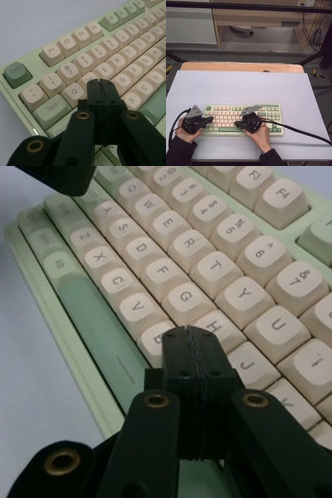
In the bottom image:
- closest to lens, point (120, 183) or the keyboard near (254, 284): The keyboard near (254, 284).
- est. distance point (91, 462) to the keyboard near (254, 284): 9.6 cm.
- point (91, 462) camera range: 5.3 cm.
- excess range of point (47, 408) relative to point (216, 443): 7.0 cm.
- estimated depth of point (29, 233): 17.0 cm.
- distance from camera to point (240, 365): 10.9 cm.
